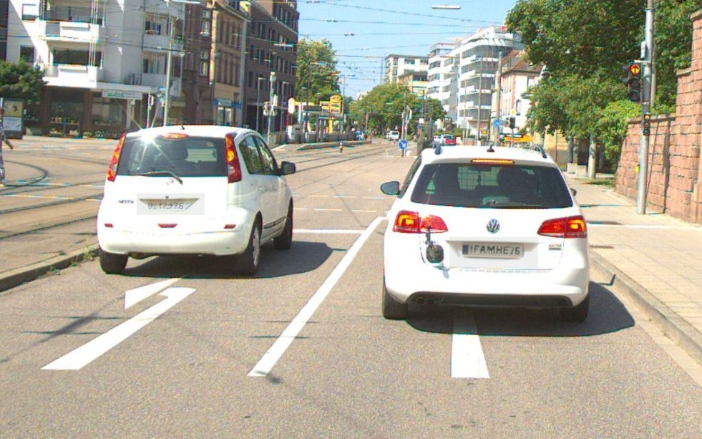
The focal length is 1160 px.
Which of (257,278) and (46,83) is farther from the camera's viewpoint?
(46,83)

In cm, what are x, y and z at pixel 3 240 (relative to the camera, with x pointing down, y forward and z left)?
(23, 1529, 438)

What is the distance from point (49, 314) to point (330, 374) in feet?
11.3

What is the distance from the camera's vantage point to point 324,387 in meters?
7.33

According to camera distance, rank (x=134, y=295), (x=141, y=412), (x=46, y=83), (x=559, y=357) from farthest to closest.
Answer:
(x=46, y=83)
(x=134, y=295)
(x=559, y=357)
(x=141, y=412)

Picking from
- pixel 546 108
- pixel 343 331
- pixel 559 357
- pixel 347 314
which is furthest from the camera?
pixel 546 108

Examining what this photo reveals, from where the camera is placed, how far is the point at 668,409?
669 cm

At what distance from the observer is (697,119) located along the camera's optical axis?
21838 mm

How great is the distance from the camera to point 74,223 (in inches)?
702

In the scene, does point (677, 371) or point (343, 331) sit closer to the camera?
point (677, 371)

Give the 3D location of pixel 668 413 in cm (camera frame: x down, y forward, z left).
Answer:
(106, 652, -181)

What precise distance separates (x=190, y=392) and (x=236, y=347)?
1.58 meters

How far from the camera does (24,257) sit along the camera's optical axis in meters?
13.2

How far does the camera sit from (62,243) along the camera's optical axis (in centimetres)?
1479

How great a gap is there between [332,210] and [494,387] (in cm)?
1489

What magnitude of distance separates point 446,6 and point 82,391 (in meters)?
62.3

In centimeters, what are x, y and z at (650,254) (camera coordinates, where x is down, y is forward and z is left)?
(43, 1437, -378)

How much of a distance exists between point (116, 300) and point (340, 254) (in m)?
4.29

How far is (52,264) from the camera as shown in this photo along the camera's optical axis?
1279cm

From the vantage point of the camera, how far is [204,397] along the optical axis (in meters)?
6.98

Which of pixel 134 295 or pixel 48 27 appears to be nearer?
pixel 134 295

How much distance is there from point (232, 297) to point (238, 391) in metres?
4.05

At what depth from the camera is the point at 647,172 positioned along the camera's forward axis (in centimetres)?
2482
